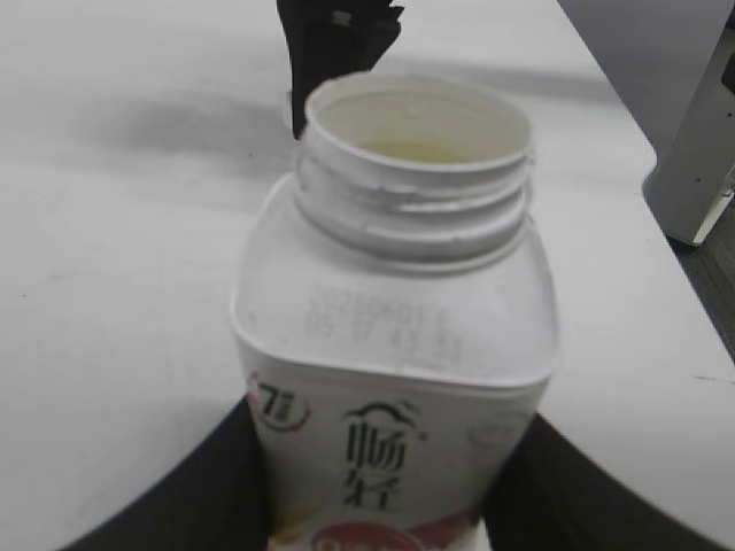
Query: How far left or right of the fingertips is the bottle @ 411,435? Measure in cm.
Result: Looks like 0.4cm right.
